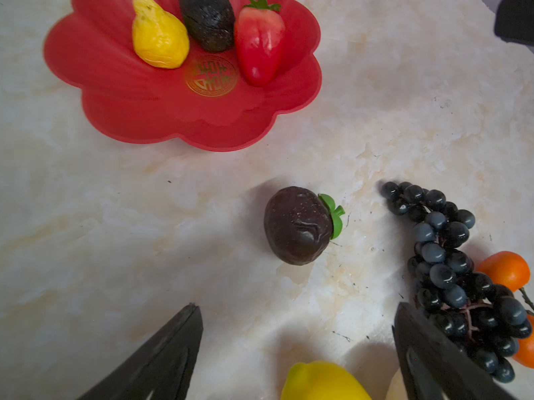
Q: What does the dark green-capped fruit seen at 299,225 measure across (cm)? Number only.
A: 5.5
Q: Along the viewing direction, how far away is the fruit bowl seen at 127,104 (cm)? Number only.
A: 20.9
